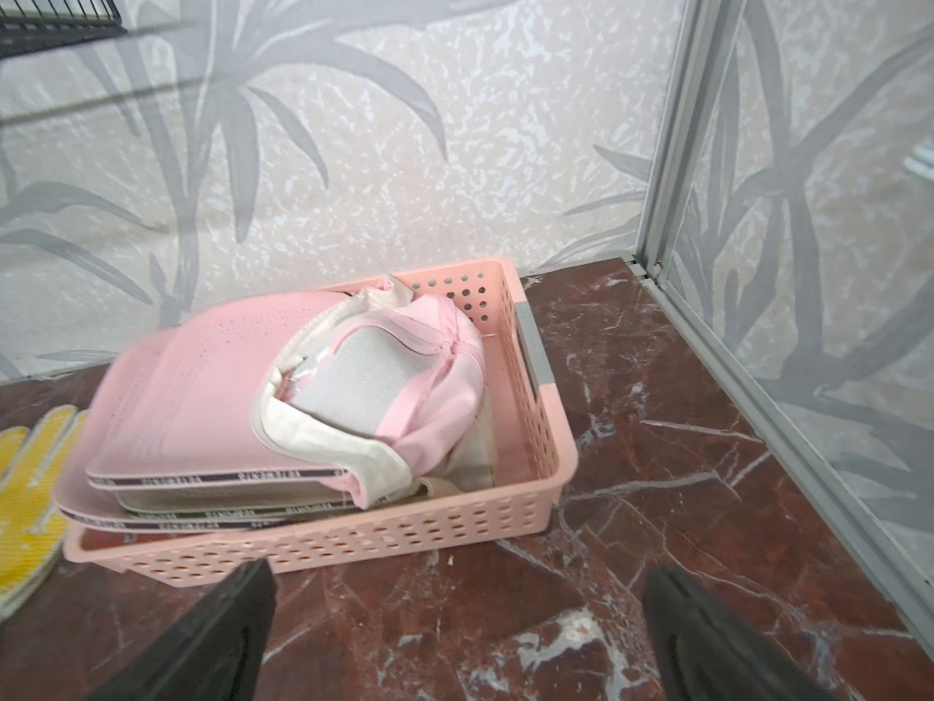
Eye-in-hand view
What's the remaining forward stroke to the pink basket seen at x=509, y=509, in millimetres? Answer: 111 mm.
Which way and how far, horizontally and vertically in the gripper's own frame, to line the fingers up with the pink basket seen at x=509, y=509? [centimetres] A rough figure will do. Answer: Right 3 cm, down 10 cm.
